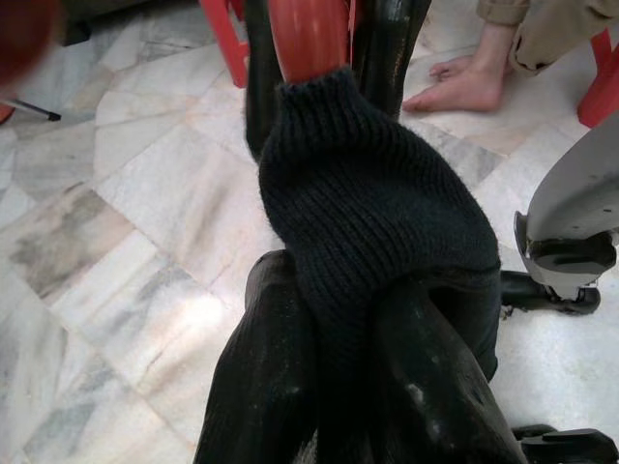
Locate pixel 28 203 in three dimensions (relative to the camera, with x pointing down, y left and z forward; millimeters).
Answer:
(-80, 840, 1150)

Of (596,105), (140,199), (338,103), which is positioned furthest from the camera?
(140,199)

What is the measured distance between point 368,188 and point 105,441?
984 mm

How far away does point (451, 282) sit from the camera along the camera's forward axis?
8.1 cm

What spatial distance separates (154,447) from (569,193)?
2.796ft

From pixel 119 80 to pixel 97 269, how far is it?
656 mm

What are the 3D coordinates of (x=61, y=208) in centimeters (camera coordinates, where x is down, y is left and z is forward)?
(-6.3, 71.6, 111.0)

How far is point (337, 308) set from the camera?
6.3 cm

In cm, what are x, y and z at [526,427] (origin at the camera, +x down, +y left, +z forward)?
(31.9, -34.7, 62.5)

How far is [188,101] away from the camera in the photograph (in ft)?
3.790

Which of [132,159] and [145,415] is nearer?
[145,415]

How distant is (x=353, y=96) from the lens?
0.066 m

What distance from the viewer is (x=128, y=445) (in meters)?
0.804

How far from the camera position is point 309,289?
0.213 ft

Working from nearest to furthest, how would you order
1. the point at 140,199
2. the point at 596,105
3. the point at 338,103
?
the point at 338,103
the point at 596,105
the point at 140,199

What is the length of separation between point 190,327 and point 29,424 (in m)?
0.430

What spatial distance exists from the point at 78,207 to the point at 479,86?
1084mm

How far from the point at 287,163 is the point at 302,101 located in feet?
0.035

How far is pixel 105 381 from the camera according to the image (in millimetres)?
873

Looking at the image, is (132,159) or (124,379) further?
(132,159)

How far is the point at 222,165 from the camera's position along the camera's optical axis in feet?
3.375

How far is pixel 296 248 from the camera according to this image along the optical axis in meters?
0.069

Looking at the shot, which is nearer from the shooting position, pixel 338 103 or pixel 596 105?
pixel 338 103
